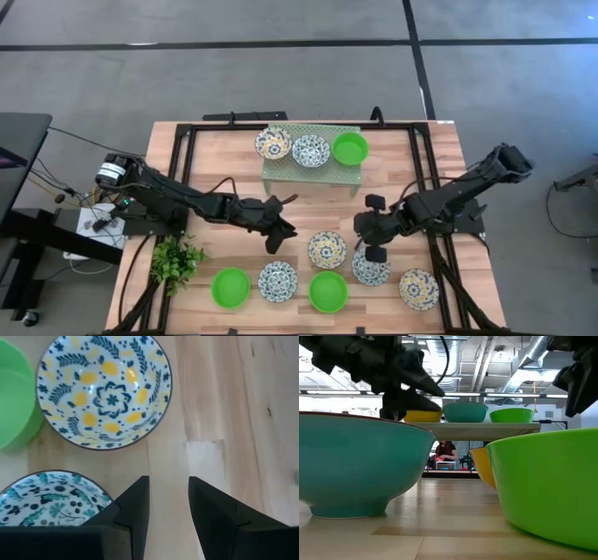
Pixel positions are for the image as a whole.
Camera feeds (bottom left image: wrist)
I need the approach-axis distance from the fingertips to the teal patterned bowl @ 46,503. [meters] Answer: 0.071 meters.
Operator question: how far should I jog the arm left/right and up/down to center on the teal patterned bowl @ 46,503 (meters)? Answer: 0.112 meters left, then 0.063 meters down.
